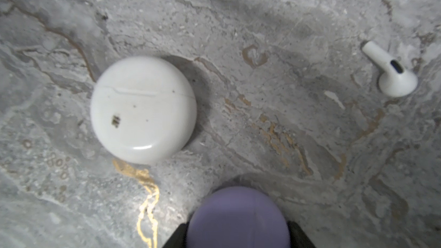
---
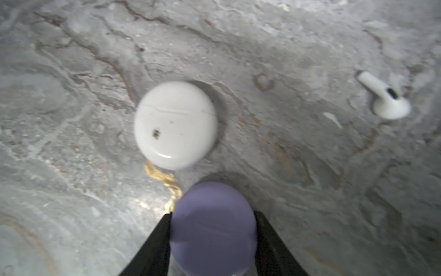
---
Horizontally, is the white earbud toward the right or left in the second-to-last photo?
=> right
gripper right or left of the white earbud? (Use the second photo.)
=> left
